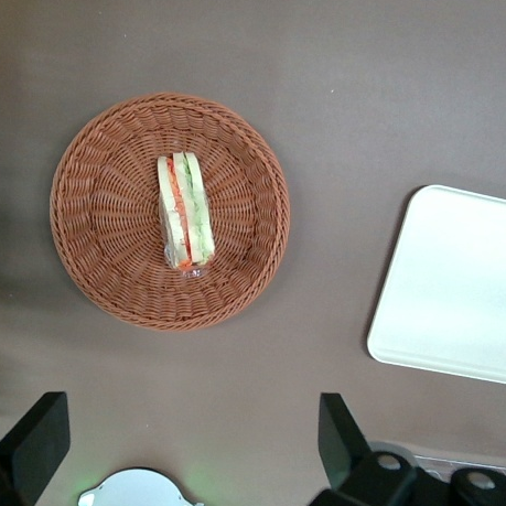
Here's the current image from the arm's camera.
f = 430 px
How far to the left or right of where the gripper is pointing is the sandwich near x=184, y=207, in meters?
left: 0.037 m
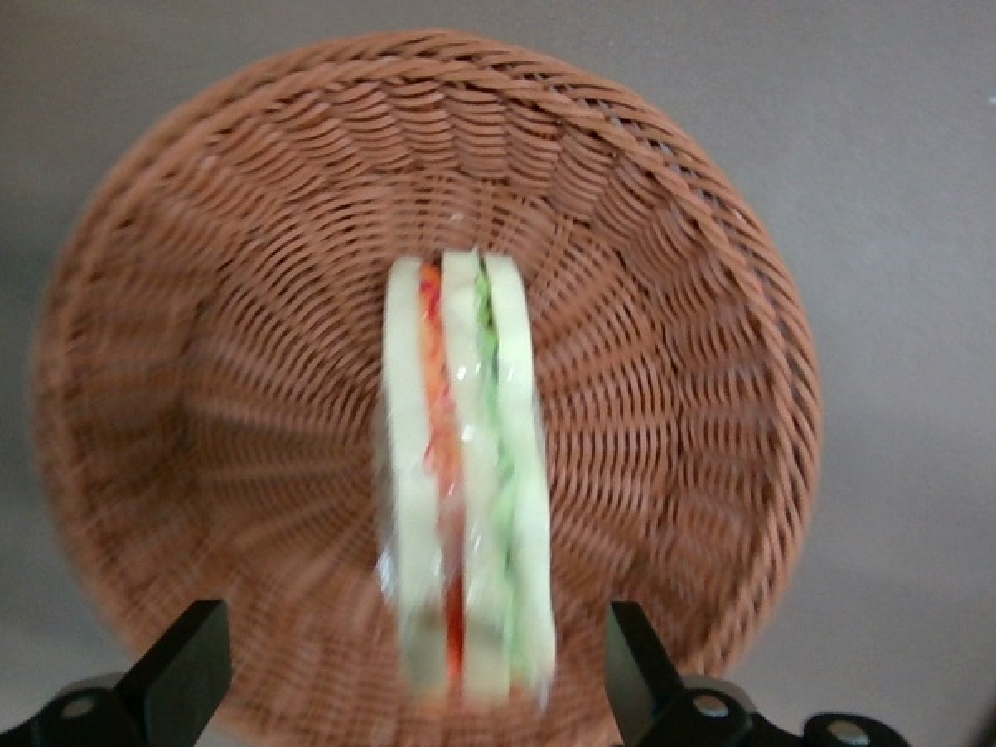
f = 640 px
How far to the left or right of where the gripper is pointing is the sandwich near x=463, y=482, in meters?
right: 0.010 m
